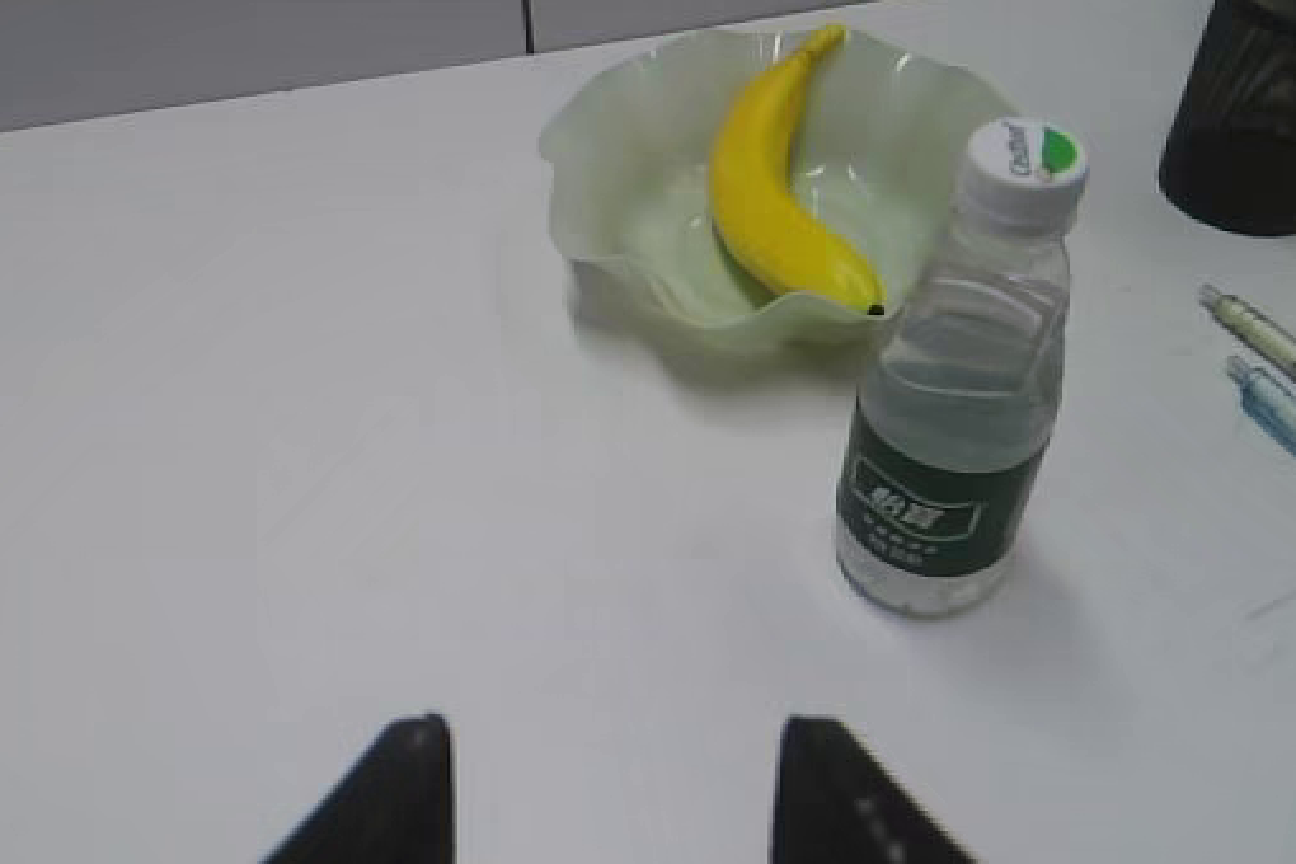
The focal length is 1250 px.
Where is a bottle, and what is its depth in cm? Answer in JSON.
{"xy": [954, 418], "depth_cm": 33.5}
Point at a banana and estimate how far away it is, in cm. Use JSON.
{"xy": [773, 163], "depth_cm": 54.9}
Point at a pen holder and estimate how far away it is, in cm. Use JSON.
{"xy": [1279, 87], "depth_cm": 51.4}
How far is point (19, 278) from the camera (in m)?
0.577
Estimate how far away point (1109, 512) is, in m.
0.446
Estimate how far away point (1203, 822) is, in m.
0.362
